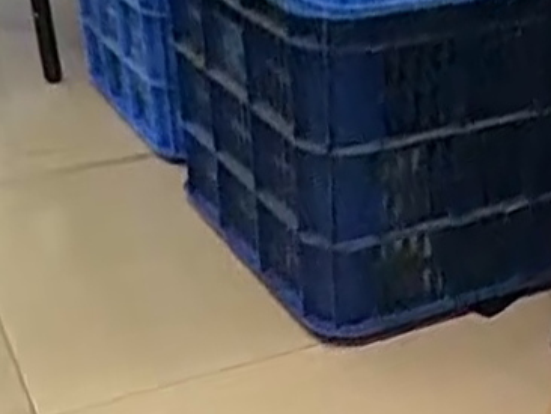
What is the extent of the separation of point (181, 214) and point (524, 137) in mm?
528

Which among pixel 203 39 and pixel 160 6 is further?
pixel 160 6

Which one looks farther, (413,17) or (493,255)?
(493,255)

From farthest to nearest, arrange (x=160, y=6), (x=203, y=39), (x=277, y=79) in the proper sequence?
1. (x=160, y=6)
2. (x=203, y=39)
3. (x=277, y=79)

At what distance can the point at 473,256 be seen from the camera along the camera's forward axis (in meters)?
1.002

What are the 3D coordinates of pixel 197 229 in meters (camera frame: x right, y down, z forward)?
(-0.097, 0.029, 1.367)

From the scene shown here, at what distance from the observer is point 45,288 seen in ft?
4.363

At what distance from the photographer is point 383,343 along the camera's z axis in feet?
3.205

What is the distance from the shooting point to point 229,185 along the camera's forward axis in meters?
1.129

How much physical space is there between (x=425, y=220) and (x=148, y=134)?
1.571ft

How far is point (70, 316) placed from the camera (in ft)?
4.396

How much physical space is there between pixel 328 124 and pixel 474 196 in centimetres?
17.9

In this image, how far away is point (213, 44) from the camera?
106.9 cm

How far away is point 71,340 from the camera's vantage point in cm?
133.8

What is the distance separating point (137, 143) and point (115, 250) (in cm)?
13.8

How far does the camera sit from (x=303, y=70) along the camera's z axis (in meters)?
0.895

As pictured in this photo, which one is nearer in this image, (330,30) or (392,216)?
(330,30)

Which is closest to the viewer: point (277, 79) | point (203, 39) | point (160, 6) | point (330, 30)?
point (330, 30)

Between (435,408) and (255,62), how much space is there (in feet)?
1.130

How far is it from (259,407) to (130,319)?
0.504m

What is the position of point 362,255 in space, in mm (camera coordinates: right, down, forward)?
(76, 42, 944)

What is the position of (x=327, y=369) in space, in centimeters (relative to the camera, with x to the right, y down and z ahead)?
(4.6, 14.5, 94.6)

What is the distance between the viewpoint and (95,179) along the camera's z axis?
1348mm
